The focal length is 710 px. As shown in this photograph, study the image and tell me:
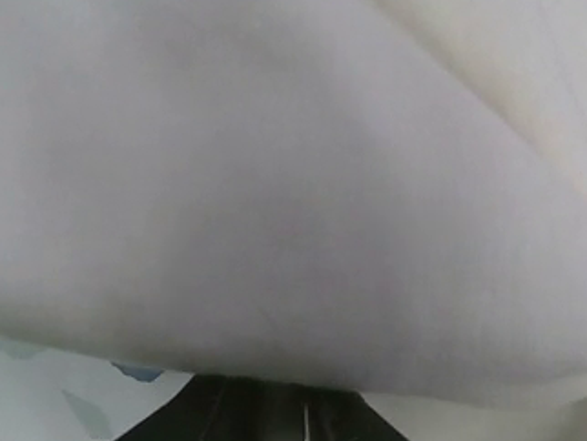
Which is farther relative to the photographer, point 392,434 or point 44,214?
point 44,214

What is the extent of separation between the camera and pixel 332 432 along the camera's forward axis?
9.4 centimetres

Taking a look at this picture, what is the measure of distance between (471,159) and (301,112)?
31mm

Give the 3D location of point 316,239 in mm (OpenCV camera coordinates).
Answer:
(4, 3, 128)

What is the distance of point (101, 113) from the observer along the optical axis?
12.8 centimetres

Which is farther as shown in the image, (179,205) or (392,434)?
(179,205)

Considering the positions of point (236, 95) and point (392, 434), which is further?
point (236, 95)

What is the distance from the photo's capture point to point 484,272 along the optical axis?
4.87 inches

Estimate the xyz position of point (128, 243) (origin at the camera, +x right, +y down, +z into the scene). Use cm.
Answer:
(-3.1, 0.4, 13.3)

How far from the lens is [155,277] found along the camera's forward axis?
0.437 feet

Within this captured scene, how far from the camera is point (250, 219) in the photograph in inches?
5.10

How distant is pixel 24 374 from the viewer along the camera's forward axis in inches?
6.06

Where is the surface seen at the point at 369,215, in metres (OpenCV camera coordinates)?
(0.013, -0.001, 0.126)

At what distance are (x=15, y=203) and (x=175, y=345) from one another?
39 mm

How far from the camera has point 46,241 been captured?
0.437 ft

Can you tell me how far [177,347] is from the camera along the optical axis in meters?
0.13

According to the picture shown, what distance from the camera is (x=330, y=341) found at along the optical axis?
13.1 cm

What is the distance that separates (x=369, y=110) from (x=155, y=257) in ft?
0.16

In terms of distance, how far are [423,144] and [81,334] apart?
0.240 feet

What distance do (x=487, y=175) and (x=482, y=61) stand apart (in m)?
0.02

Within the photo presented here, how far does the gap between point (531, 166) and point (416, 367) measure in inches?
1.64
